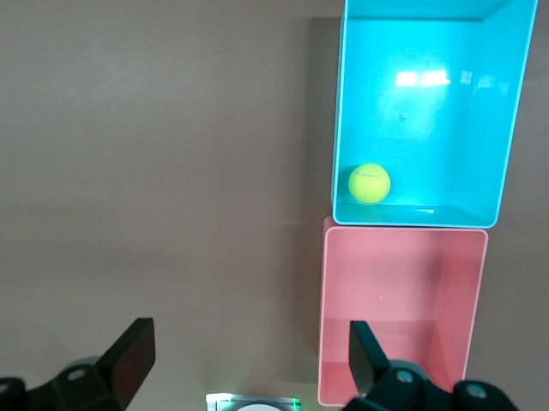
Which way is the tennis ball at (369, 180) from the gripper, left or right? From the hand's current position, the tennis ball at (369, 180) is to the right.
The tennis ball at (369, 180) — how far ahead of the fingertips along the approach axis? Along the tool axis, the tennis ball at (369, 180) sits beyond the tool tip by 360 millimetres.
